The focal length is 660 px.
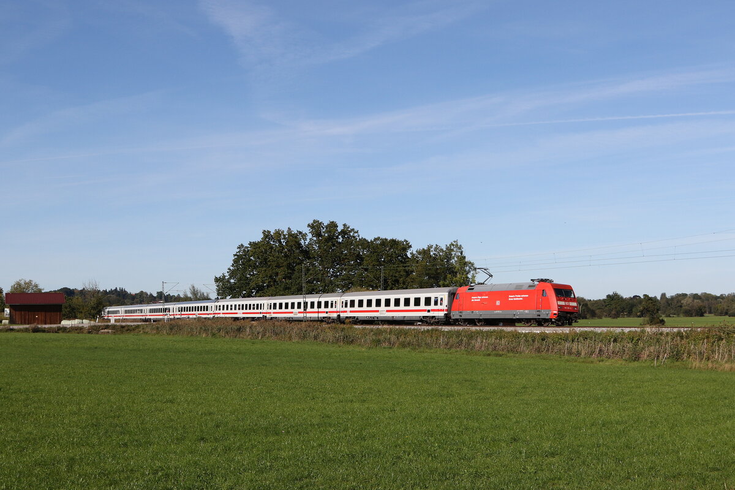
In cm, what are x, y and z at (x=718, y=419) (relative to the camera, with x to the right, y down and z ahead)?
(870, 432, 1623)

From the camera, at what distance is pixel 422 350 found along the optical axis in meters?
41.0

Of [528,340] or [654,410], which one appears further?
[528,340]

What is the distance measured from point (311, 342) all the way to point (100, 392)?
104ft

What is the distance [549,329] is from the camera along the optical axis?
42.5 metres

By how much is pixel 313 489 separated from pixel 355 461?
1764mm

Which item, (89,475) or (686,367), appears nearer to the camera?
(89,475)

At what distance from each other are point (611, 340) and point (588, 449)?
2339 cm

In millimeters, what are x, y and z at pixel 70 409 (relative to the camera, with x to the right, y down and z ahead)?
(-7433, 4111, 16375)

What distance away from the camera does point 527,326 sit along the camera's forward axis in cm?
5222

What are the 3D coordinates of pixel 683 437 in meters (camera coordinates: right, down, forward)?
(6.72, 4.10, 13.95)

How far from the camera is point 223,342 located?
52562 millimetres

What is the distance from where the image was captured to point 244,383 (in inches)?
880

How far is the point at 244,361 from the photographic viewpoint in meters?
33.0

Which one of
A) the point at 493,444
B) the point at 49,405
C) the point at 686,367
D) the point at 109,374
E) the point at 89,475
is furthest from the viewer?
the point at 686,367

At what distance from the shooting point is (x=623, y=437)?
14031 millimetres

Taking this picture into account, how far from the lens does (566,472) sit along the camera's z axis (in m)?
11.3

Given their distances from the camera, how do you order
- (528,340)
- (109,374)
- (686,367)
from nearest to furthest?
(109,374)
(686,367)
(528,340)

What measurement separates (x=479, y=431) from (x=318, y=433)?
3567 millimetres

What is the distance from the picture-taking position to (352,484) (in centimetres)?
1046

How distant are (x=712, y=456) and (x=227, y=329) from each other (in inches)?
2050

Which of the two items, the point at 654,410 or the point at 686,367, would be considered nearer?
the point at 654,410

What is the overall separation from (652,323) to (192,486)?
71.7 metres
